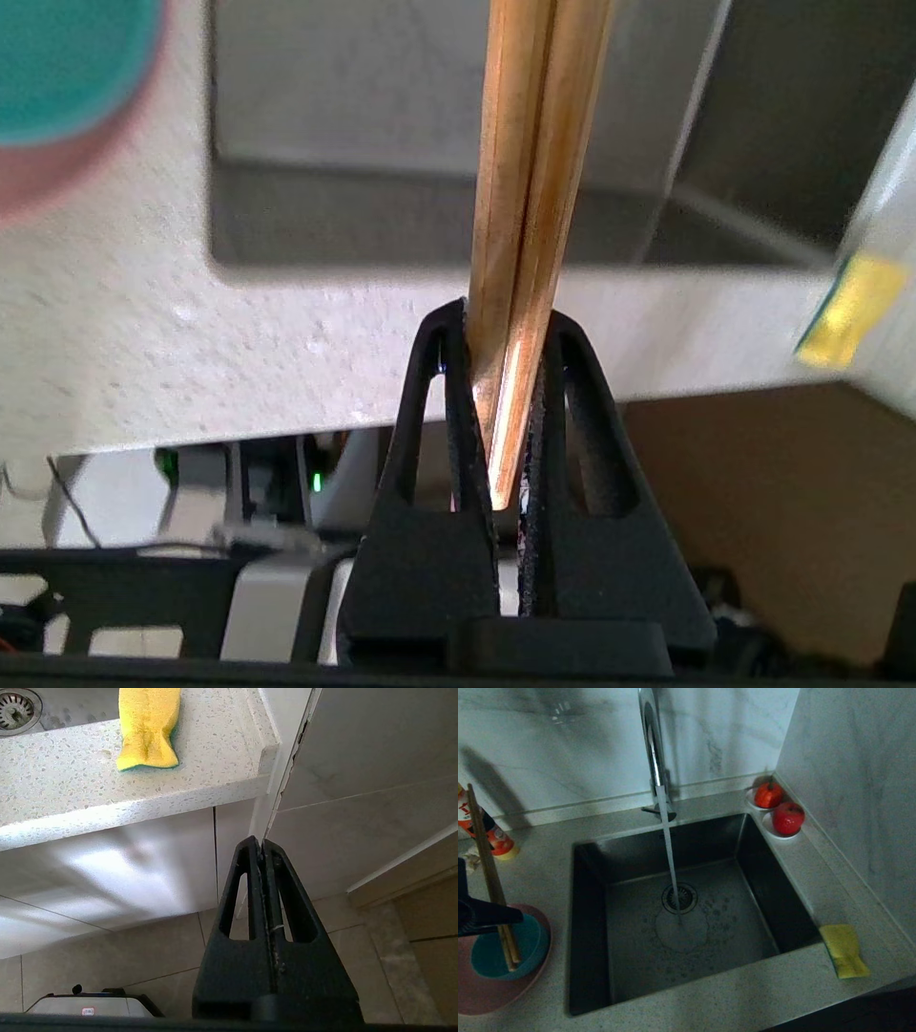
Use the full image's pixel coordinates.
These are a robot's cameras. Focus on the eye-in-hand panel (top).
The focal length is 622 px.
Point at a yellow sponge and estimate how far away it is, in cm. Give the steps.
Pixel: (851, 311)
Edges: (820, 367), (883, 259)
Span in the image = sqrt((883 - 820)**2 + (367 - 259)**2) = 125 px
Actual span ~ 10.9 cm
Distance from the camera = focal length * actual span / span in the image = 622 * 10.9 / 125 = 54.2 cm
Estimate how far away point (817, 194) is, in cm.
52.4
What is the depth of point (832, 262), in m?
0.522
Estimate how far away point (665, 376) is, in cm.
49.8
